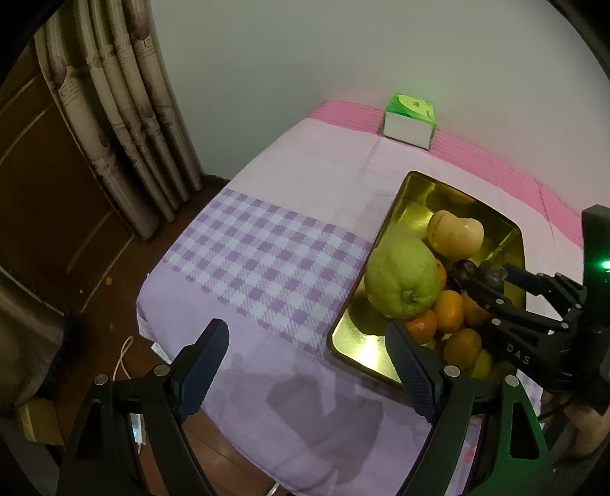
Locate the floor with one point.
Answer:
(95,305)

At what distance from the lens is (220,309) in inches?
8.75

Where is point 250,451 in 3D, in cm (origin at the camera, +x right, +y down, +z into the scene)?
(-4.8, 16.7, 14.9)

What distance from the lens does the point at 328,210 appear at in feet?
0.934

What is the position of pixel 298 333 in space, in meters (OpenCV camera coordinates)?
(-0.007, 0.068, 0.208)

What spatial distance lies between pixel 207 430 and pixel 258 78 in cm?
105.7

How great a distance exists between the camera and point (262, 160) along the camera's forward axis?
13.69 inches

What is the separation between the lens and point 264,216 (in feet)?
0.929

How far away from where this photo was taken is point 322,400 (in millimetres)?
174

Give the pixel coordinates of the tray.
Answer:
(388,237)

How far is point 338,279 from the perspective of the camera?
0.773 feet

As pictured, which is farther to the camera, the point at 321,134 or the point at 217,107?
the point at 217,107

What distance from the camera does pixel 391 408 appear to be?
0.166 meters

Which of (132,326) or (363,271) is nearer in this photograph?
(363,271)

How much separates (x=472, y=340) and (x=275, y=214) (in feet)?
0.841

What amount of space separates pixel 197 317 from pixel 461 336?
0.255 meters

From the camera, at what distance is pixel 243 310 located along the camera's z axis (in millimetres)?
221

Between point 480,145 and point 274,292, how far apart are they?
545 mm

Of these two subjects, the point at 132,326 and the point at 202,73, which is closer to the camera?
the point at 202,73
